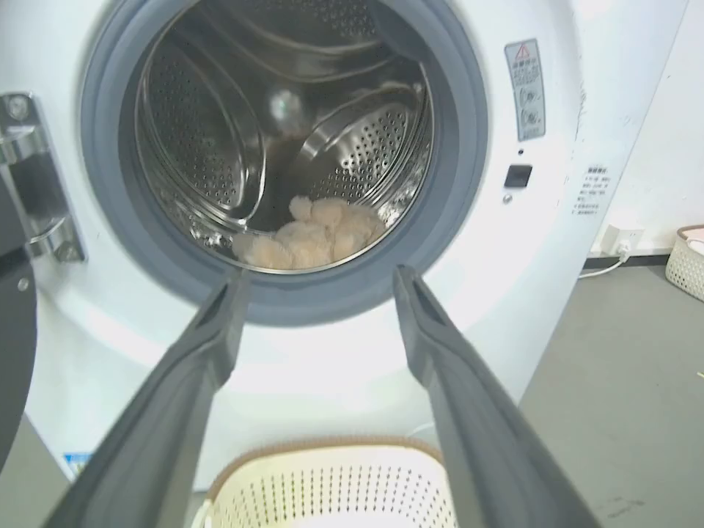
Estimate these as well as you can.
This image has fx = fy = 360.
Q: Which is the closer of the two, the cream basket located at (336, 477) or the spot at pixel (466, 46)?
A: spot at pixel (466, 46)
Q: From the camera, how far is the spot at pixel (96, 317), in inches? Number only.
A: 13.1
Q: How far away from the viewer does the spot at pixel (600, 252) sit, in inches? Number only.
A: 43.8
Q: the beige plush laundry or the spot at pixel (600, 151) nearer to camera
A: spot at pixel (600, 151)
